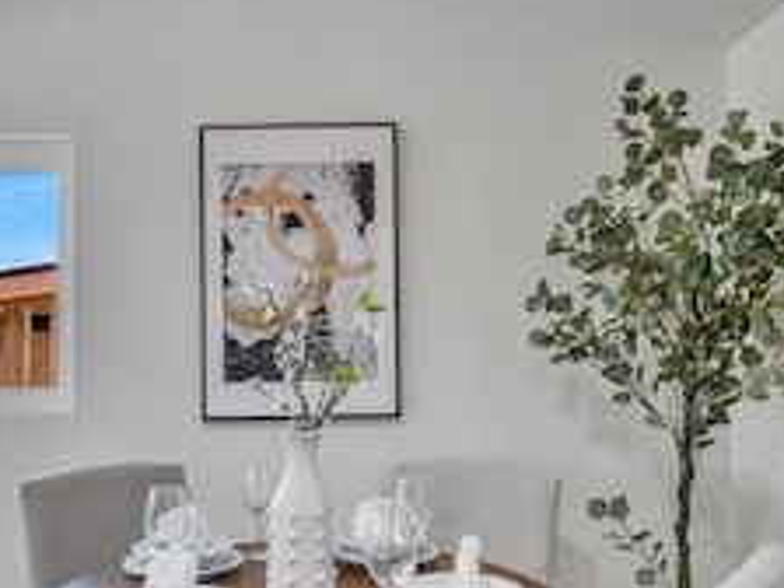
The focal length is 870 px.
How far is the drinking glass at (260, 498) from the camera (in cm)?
181.9
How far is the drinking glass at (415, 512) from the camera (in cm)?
172.7
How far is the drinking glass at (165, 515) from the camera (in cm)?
170.2
